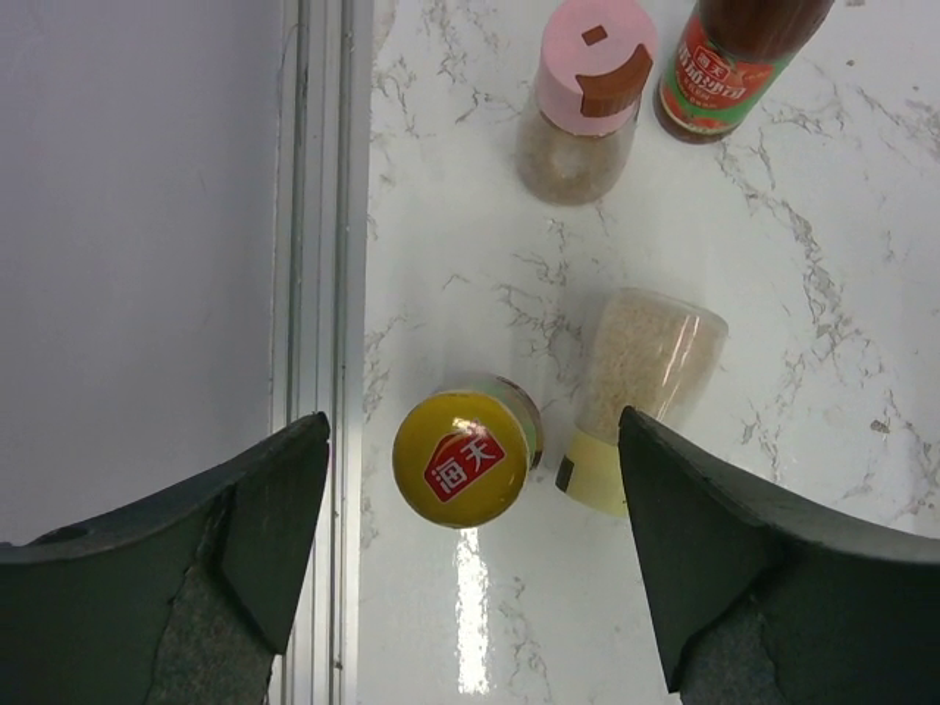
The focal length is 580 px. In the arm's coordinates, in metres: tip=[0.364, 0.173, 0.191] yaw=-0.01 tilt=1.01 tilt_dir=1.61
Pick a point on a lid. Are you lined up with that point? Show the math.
Lid: at (598, 43)
Going straight down, the gripper lands at: (472, 426)
Gap right in the image ≈ 0.045 m
Gap up in the image ≈ 0.153 m
Image right, in the arm's axes = (cos(yaw), sin(yaw)) = (cos(-0.01), sin(-0.01)) = (1.000, -0.010)
Image up, in the arm's axes = (-sin(yaw), cos(yaw)) = (0.010, 1.000)
Move = gap right × image right + gap up × image up = 0.045 × (1.000, -0.010) + 0.153 × (0.010, 1.000) = (0.047, 0.153) m
New position = tip + move = (0.364, 0.173) + (0.047, 0.153) = (0.411, 0.326) m
Distance to move = √(0.047² + 0.153²) = 0.160 m
Lined up (within 0.02 m)? 0.160 ≥ 0.02, so no
